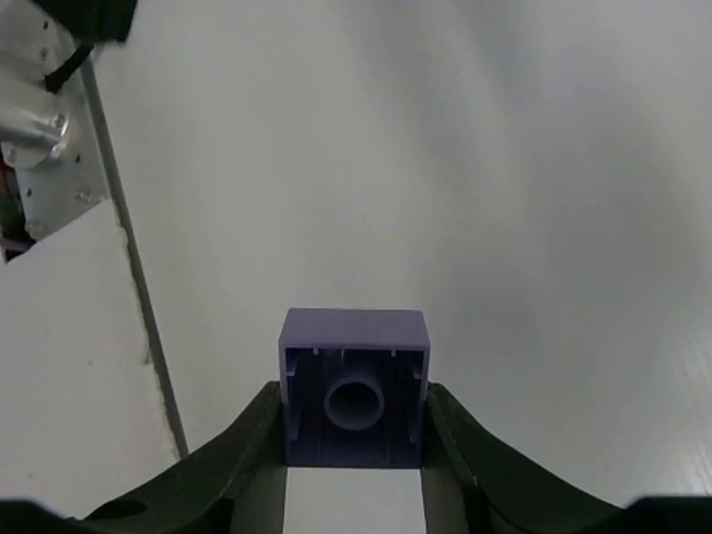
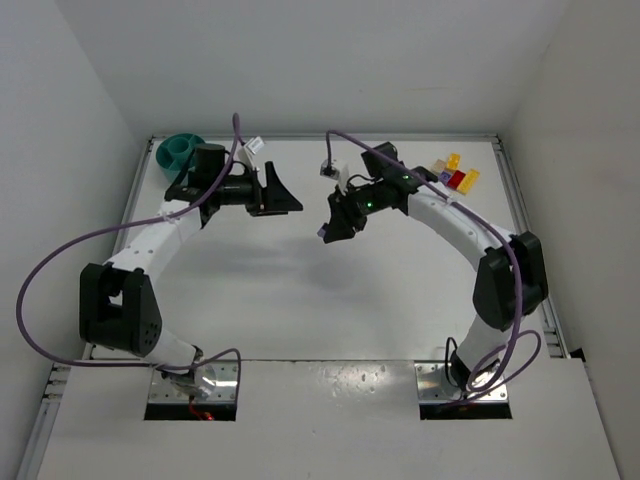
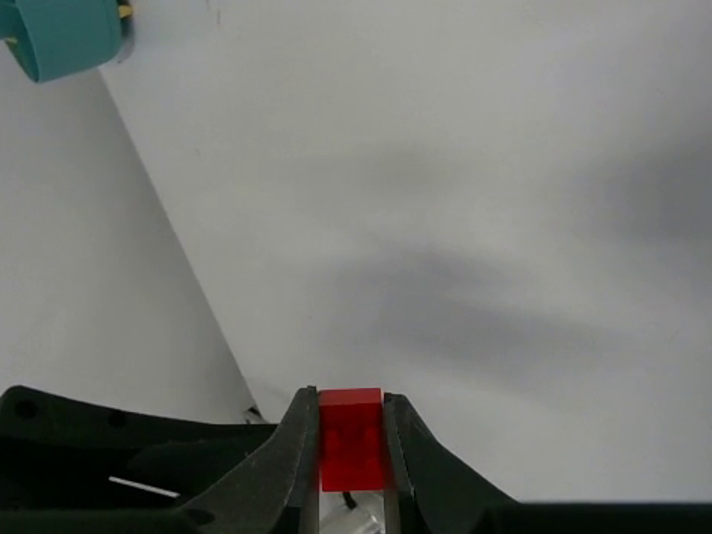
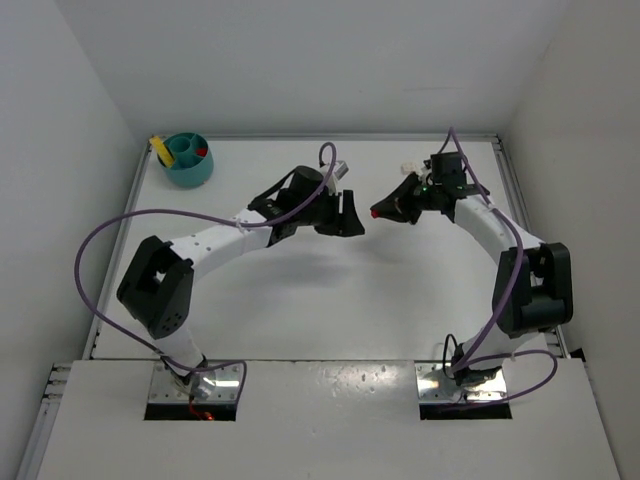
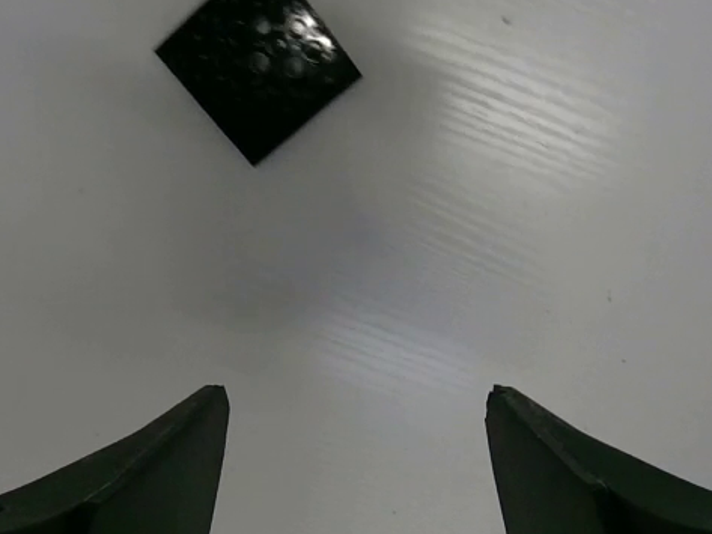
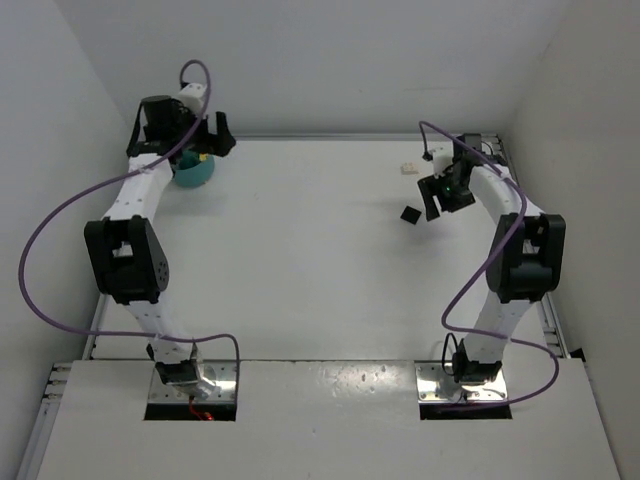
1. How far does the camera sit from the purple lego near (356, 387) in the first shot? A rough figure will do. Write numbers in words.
One hundred thirty millimetres.
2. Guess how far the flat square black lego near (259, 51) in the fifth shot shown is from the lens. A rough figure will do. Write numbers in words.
One hundred ninety-six millimetres.
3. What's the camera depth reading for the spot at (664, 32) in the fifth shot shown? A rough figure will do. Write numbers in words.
One hundred ninety-four millimetres.
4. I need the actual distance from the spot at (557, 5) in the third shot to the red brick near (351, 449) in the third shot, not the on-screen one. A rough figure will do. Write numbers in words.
One hundred eighty-eight millimetres.
